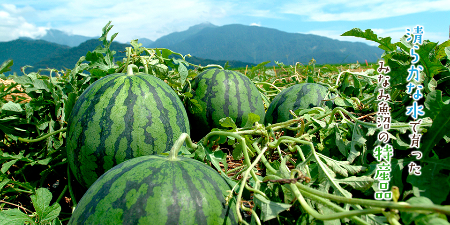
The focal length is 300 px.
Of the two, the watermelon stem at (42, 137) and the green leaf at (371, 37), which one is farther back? I'd go with the watermelon stem.
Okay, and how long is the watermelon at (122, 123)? Roughly 259 mm.
